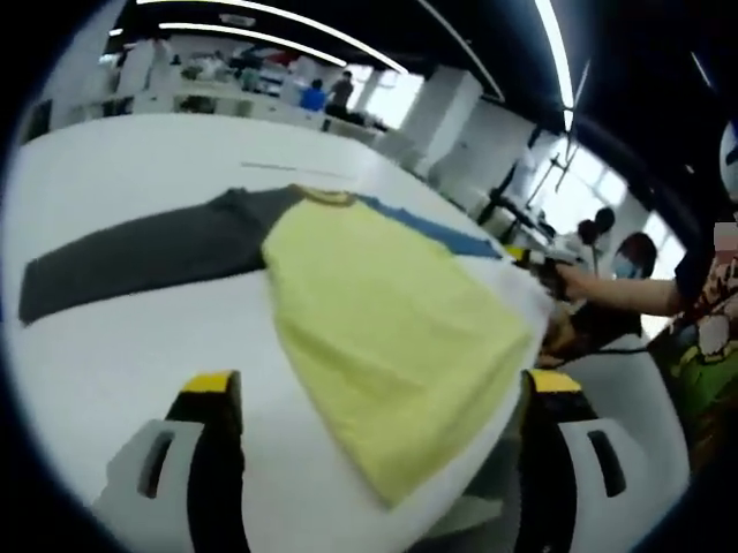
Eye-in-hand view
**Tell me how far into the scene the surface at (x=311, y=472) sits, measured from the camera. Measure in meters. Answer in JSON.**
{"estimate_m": 0.107}

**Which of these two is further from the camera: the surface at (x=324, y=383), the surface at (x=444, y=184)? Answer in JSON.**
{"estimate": "surface at (x=444, y=184)"}

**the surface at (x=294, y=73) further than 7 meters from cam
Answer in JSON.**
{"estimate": false}

